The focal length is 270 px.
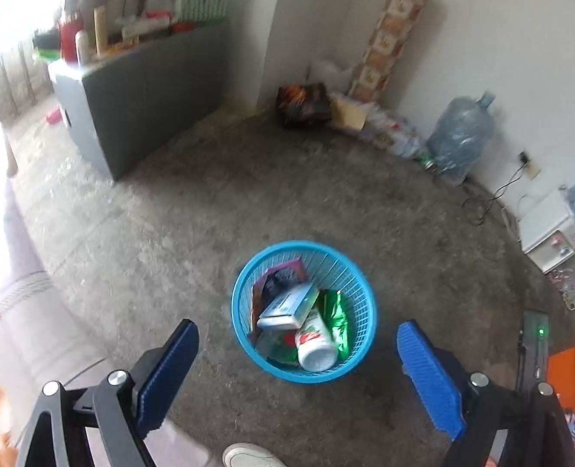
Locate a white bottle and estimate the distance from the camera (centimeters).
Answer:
(317, 344), 40.1 centimeters

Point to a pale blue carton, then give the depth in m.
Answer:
[289, 305], 0.466 m

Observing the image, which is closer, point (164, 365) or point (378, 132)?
point (164, 365)

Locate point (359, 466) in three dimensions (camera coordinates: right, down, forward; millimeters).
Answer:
(172, 559, 441)

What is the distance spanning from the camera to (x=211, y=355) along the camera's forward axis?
544 millimetres

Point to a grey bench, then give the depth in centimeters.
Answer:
[130, 105], 62.6 centimeters

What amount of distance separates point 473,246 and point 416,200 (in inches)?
12.78

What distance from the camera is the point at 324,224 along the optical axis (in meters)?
0.810

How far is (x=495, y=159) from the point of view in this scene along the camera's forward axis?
107.9 centimetres

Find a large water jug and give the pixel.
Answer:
(461, 134)

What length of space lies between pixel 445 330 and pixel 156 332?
81.8 centimetres

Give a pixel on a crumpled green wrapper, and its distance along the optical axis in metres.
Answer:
(338, 321), 0.469 metres

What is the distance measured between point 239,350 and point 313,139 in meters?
0.832

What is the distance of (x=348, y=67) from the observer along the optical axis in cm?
118.5

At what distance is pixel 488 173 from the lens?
1153 mm

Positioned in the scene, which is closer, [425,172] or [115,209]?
[115,209]

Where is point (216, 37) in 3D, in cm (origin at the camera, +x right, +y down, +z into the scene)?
(-25.6, -70.0, 73.6)

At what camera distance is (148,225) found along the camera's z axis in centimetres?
69.0

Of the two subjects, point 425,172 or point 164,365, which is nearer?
point 164,365

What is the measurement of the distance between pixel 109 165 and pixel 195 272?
458mm

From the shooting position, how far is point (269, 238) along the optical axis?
74.3 cm

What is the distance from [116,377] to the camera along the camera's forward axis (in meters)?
0.067

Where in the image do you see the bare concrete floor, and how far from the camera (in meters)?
(191, 204), 0.757 meters
